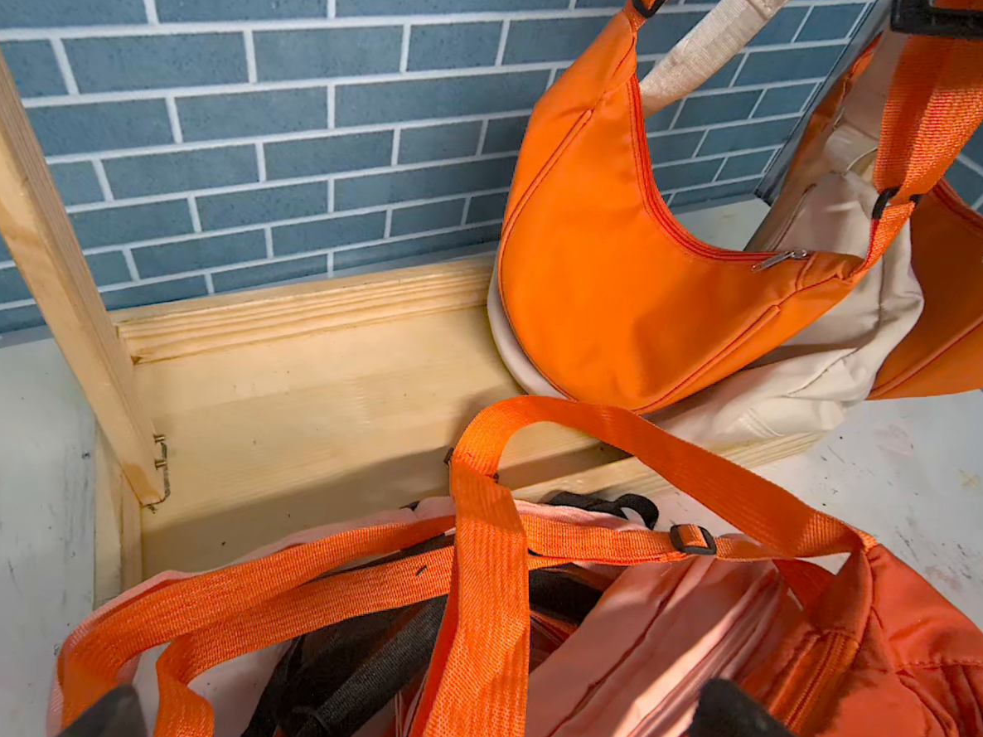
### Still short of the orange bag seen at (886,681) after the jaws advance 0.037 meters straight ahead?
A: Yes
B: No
A

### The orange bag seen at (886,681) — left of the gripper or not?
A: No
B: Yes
A

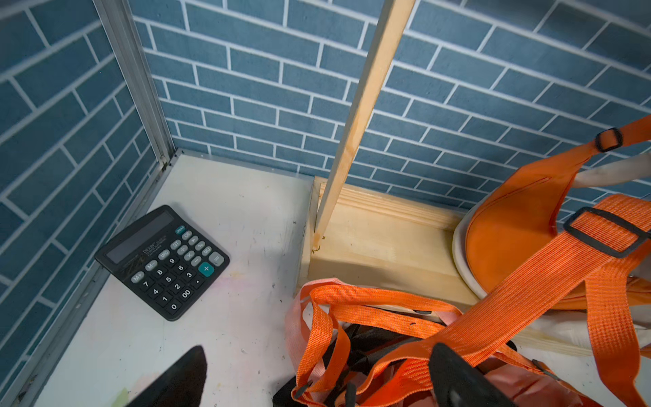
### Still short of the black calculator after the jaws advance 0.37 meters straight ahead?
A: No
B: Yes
A

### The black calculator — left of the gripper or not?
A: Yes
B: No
A

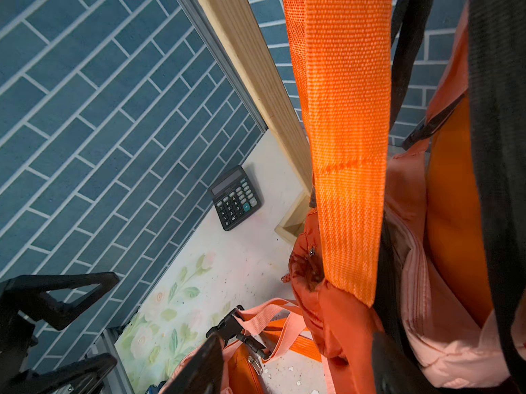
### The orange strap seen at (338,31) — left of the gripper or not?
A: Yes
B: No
B

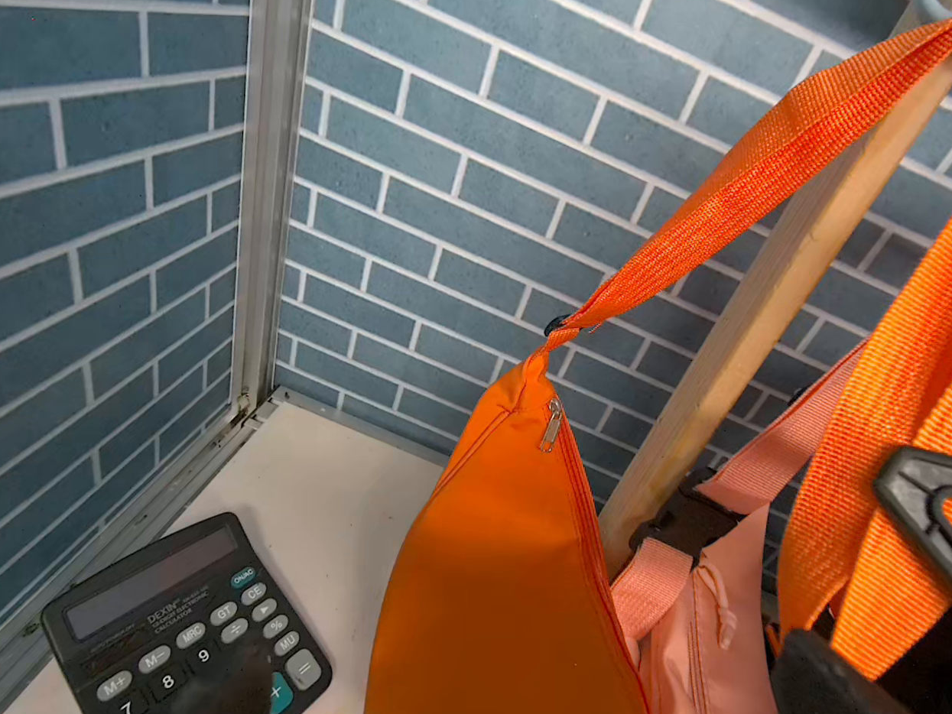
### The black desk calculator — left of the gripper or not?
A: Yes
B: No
A

